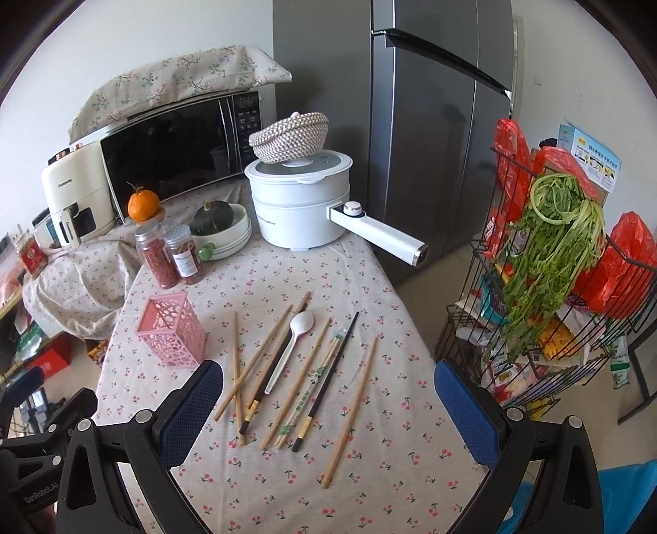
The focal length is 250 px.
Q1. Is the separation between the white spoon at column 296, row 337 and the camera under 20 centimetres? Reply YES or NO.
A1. NO

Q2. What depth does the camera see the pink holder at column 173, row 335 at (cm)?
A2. Roughly 28.8 centimetres

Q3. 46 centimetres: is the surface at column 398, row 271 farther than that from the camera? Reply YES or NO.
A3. YES

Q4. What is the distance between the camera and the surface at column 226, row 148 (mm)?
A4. Roughly 566 millimetres

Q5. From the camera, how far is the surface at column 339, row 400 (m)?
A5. Roughly 0.316 metres

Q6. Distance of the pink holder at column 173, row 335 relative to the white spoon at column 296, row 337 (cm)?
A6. Roughly 18.6 centimetres

